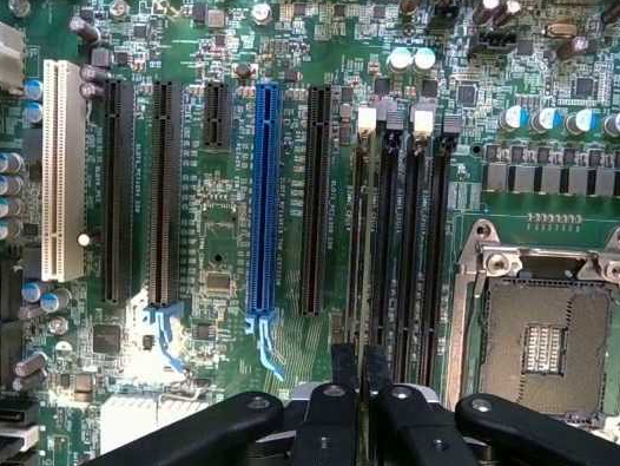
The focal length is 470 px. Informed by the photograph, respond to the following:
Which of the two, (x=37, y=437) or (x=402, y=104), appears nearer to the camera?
(x=402, y=104)

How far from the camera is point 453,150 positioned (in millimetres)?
176

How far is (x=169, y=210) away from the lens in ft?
0.62

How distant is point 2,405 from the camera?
0.20 meters

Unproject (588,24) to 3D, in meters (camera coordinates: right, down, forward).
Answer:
(0.110, -0.082, 0.178)

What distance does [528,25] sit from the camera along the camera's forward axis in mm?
179

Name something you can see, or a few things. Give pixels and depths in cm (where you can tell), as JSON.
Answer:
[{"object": "bare CPU socket", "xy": [546, 341], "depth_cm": 18.7}, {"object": "ram", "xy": [367, 258]}]

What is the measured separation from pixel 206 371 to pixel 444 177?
0.13m

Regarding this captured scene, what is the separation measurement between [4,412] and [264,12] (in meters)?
0.20

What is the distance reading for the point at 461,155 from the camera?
0.607 ft

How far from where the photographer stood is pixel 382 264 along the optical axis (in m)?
0.19

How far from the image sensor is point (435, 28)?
0.597 ft

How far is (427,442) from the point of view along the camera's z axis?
8.5 cm

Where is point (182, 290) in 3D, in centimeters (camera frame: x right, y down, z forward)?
(-5.4, 2.4, 19.8)

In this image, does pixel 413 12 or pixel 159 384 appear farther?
pixel 159 384

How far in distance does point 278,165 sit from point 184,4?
76mm

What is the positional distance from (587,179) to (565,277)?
0.131 feet
